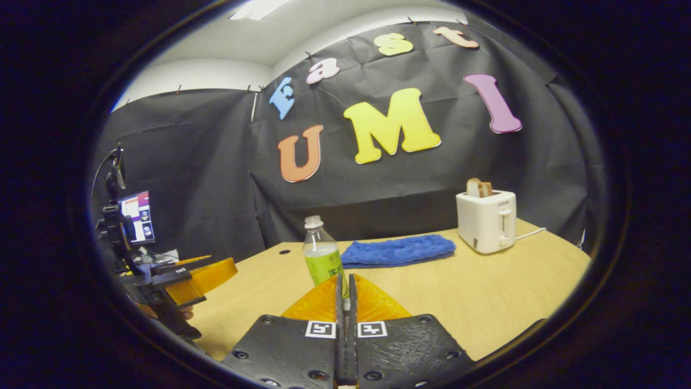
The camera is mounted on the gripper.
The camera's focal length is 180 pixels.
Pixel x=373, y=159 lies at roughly 67.9 cm from the camera.
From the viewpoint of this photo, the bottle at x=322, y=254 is 25.4 cm away.
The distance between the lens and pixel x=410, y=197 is 61.1 cm.
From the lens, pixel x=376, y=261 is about 45.9 cm away.
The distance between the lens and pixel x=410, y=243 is 51.6 cm.
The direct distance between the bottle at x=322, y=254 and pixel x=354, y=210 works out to 48.0 cm.
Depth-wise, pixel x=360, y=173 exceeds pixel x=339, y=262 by 44.2 cm.
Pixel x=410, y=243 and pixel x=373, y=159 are 39.4 cm apart.
